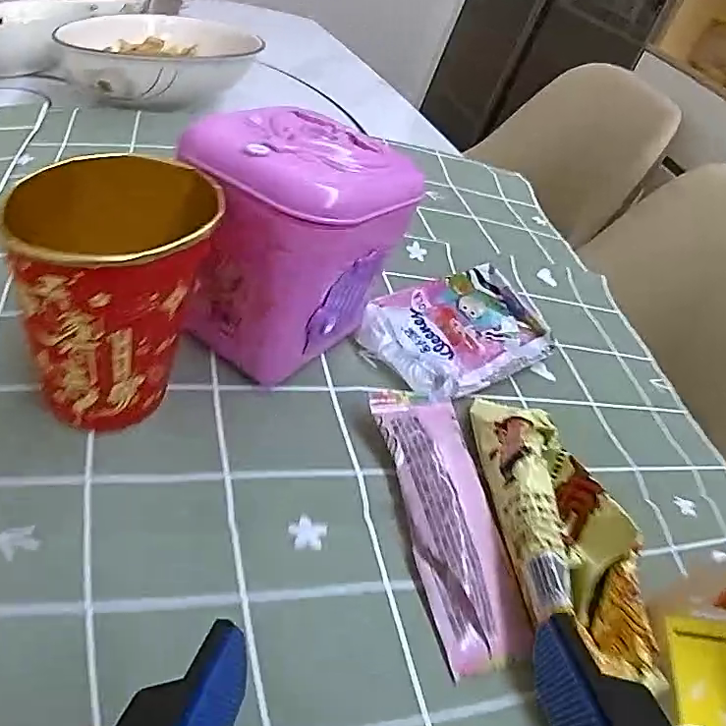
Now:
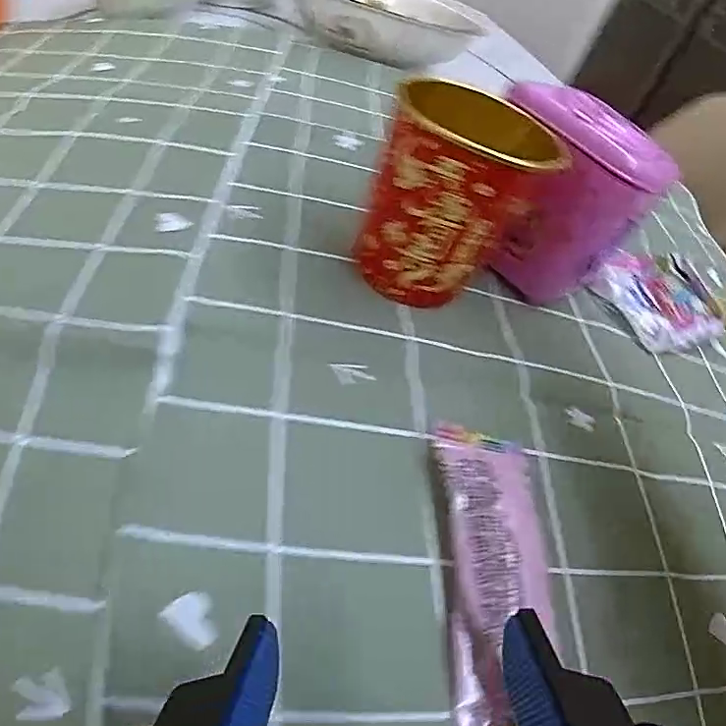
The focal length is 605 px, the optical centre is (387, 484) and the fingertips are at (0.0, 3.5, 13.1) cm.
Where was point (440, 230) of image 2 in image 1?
[80, 352]
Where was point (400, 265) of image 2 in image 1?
[67, 396]
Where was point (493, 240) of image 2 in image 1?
[148, 342]
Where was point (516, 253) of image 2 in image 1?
[228, 332]
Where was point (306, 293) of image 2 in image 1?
out of view
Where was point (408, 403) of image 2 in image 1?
[81, 566]
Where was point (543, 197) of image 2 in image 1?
[231, 262]
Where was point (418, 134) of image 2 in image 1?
[13, 256]
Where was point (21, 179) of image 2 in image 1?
out of view
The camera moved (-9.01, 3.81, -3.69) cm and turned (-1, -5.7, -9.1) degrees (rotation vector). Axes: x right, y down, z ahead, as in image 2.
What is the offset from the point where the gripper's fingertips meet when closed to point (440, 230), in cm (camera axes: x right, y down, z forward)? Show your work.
In image 1: (80, 352)
Lens distortion: too large to triangulate
Estimated depth ~ 21.0 cm
Right of the camera ~ 2.0 cm
Down from the camera ~ -9.4 cm
Offset = (right, down, depth) - fingertips = (2.0, -9.4, 21.0) - (0.0, 3.5, 13.1) = (2.0, -12.9, 7.9) cm
Between the fingers? no
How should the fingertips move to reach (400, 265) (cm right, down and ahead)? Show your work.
In image 1: (67, 396)
Lens distortion: too large to triangulate
Estimated depth ~ 22.9 cm
Right of the camera ~ 0.5 cm
Down from the camera ~ -8.7 cm
Offset = (right, down, depth) - fingertips = (0.5, -8.7, 22.9) - (0.0, 3.5, 13.1) = (0.5, -12.2, 9.8) cm
Between the fingers? no
